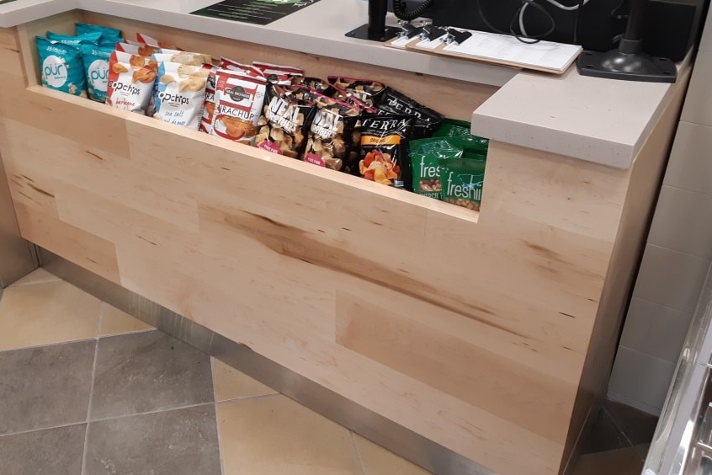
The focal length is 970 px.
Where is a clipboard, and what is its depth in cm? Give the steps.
Pixel: (503, 52)
Opposite edges: (407, 43), (576, 59)
Size in pixels = sqrt((576 - 407)^2 + (59 - 43)^2) = 170 px
Physical size ≈ 29.2 cm
Distance from the camera = focal length * physical size / size in pixels = 970 * 29.2 / 170 = 166.6 cm
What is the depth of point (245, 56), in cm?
202.5
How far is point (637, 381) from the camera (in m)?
2.068
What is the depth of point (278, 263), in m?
1.907
